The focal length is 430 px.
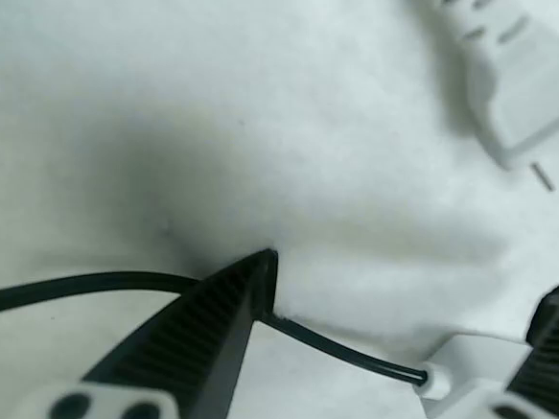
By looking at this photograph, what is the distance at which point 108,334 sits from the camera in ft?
0.417

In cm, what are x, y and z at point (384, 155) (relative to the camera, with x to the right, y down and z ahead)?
(2.2, -1.2, 9.3)

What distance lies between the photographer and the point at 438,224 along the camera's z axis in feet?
0.355

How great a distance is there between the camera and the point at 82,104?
0.082 meters

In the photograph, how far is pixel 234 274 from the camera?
0.348ft

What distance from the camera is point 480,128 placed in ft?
0.264

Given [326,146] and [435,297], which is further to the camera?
[435,297]

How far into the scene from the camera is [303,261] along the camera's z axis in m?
0.116

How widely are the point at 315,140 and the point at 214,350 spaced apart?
0.047 metres

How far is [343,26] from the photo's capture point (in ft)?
0.244

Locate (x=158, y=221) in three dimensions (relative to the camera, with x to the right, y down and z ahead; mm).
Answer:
(-29, 3, 104)

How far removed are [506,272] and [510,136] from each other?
57 millimetres

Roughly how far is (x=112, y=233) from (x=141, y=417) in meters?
0.050

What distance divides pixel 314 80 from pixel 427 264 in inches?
2.49

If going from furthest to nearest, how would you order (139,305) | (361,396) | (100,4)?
(361,396)
(139,305)
(100,4)

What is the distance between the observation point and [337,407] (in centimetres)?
17.1

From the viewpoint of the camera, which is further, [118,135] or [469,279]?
[469,279]

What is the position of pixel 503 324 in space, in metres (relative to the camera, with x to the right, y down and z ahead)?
(0.070, 0.036, 0.138)

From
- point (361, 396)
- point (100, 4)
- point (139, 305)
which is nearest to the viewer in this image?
point (100, 4)

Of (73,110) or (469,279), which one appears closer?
(73,110)

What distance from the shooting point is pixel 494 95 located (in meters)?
0.074

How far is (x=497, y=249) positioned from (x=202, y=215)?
77 mm

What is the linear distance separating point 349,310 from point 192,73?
0.084 m
